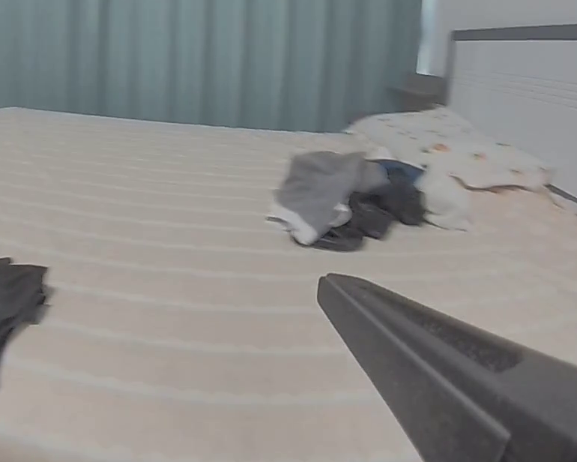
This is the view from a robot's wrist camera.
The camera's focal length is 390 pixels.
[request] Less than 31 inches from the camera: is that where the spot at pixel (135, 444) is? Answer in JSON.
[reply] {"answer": true}
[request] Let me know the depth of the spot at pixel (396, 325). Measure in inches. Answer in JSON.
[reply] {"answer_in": 3.5}
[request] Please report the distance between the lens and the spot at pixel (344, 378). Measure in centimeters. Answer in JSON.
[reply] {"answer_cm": 46.5}
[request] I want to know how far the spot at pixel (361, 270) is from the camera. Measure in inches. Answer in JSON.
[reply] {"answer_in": 27.1}
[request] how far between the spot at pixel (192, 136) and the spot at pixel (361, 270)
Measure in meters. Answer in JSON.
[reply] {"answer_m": 0.932}
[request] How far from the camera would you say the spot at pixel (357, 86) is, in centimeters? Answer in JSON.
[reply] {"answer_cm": 195.7}
